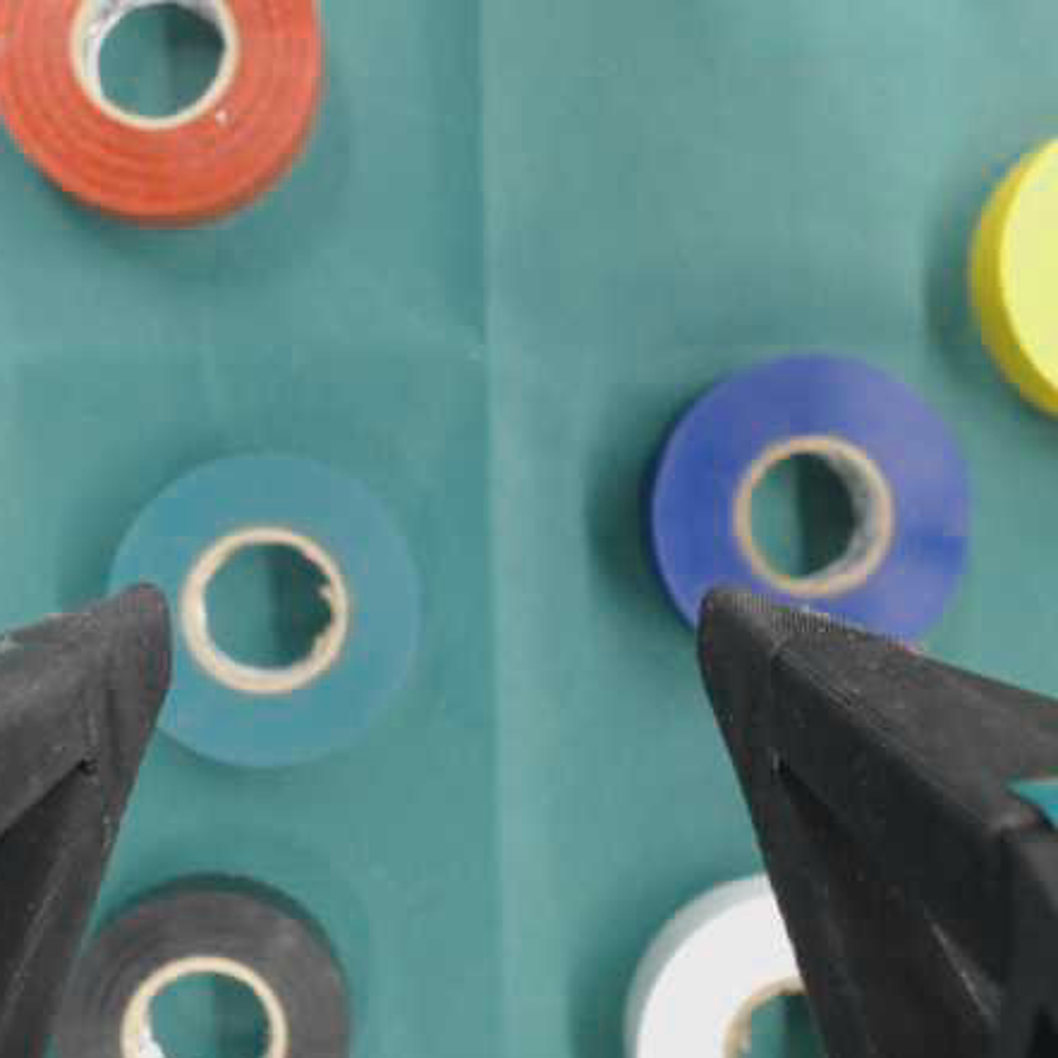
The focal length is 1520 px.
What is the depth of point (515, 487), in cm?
37.1
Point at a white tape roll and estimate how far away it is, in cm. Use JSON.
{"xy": [719, 958], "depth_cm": 35.6}
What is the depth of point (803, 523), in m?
0.375
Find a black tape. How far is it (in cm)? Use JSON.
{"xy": [245, 922], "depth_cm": 35.0}
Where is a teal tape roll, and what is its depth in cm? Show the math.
Position in the image: (245, 716)
Opposite edges: (223, 459), (322, 752)
Apparent span = sqrt((322 - 223)^2 + (752 - 459)^2) = 309 px
Physical span: about 7.1 cm
Depth = focal length * physical span / apparent span = 1520 * 7.1 / 309 = 34.9 cm
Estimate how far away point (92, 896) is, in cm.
14.6
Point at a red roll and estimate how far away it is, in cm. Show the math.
Position in the image: (192, 166)
Opposite edges: (1, 113), (314, 113)
Apparent span = 314 - 1 = 313 px
Physical span: about 7.1 cm
Depth = focal length * physical span / apparent span = 1520 * 7.1 / 313 = 34.5 cm
